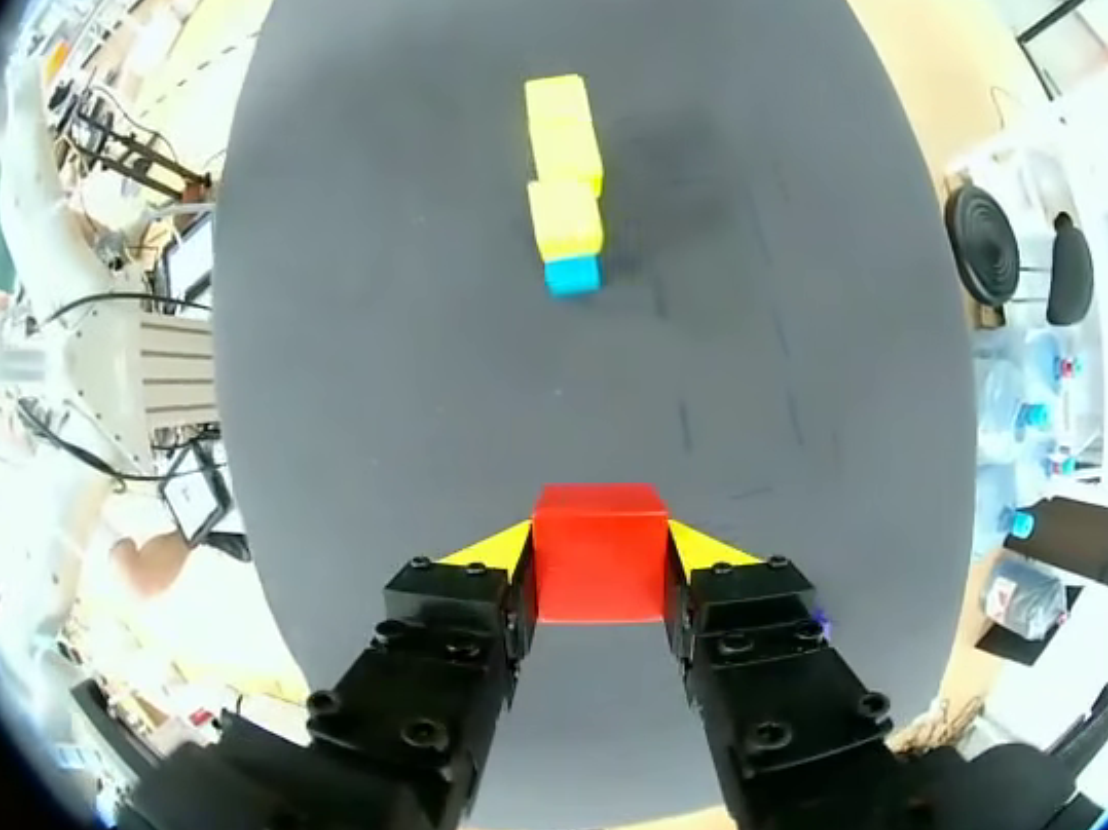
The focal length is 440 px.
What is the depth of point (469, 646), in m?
0.06
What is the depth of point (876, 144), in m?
0.30
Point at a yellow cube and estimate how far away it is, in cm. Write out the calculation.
Pixel: (564, 208)
Endpoints: (532, 223), (597, 212)
Apparent size = √((597 − 532)² + (223 − 212)²) = 66 px
Physical size ≈ 3.1 cm
Depth = focal length × physical size / apparent size = 440 × 3.1 / 66 = 20.7 cm
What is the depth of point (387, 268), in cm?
27.5
